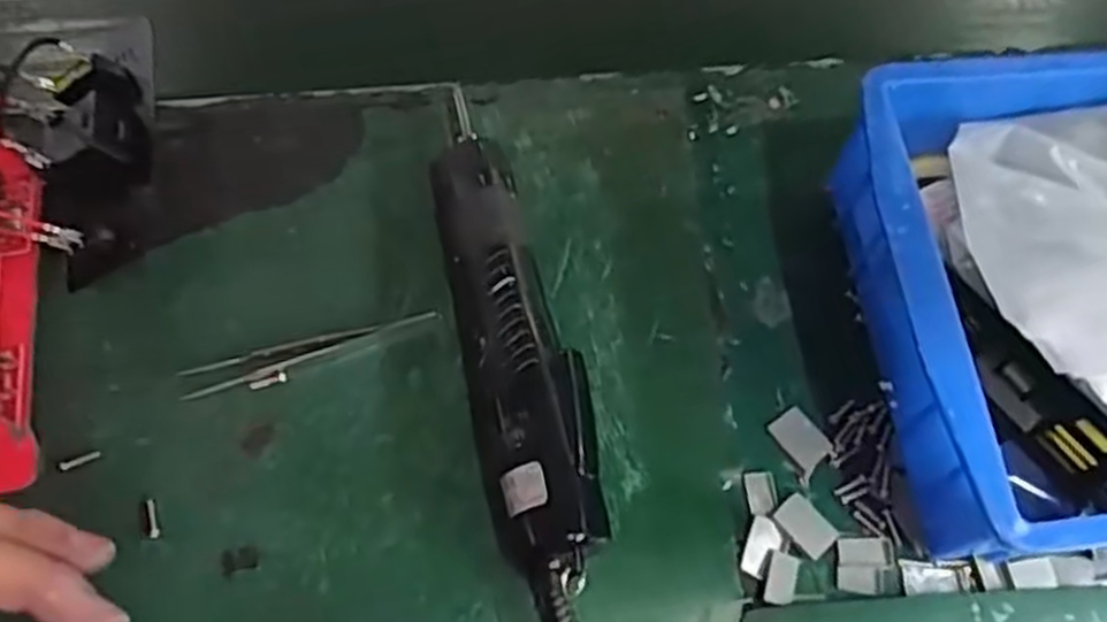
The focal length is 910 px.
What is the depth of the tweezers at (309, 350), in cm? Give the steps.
Edge pixels: (182, 385), (441, 317)
Actual size parallel to the image plane ≈ 12.1 cm
Apparent size = sqrt((441 - 182)^2 + (385 - 317)^2) = 268 px
Depth = focal length * actual size / apparent size = 910 * 12.1 / 268 = 41.1 cm
